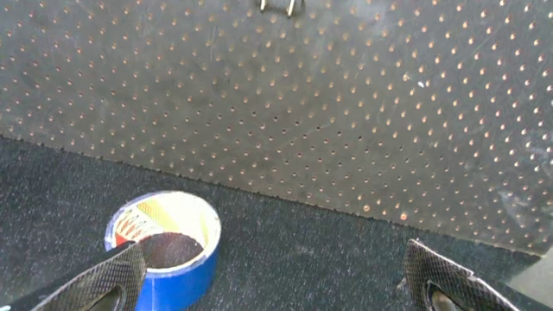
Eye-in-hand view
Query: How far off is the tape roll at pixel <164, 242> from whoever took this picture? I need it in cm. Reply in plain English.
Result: The range from the camera to the tape roll at pixel <164, 242> is 28.5 centimetres.
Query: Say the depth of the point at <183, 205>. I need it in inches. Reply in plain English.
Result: The z-distance from the camera to the point at <183, 205> is 10.7 inches.
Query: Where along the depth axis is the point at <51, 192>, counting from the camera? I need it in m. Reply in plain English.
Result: The camera sees the point at <51, 192> at a depth of 0.309 metres.
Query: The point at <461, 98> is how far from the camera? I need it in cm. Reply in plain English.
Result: From the lens, the point at <461, 98> is about 31.8 centimetres away.
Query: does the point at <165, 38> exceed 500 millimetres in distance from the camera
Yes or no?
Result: No.
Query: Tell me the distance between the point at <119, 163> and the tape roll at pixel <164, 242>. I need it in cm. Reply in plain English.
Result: The vector from the point at <119, 163> to the tape roll at pixel <164, 242> has a length of 14.7 centimetres.
